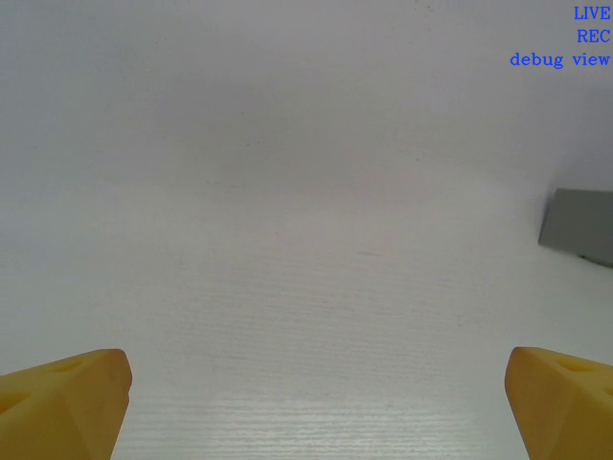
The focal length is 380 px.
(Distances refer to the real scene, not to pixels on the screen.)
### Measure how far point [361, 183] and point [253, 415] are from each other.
Approx. 15.7 cm.

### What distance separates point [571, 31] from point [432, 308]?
Approx. 23.8 cm.

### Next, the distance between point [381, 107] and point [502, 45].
Approx. 10.8 cm.

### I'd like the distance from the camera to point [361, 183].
Approx. 24.4 cm.

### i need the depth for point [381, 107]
Approx. 25.0 cm.

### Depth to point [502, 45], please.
Approx. 27.1 cm.

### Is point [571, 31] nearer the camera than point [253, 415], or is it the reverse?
Point [253, 415].

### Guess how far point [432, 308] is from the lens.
Approx. 24.6 cm.

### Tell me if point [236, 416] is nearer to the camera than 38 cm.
Yep.

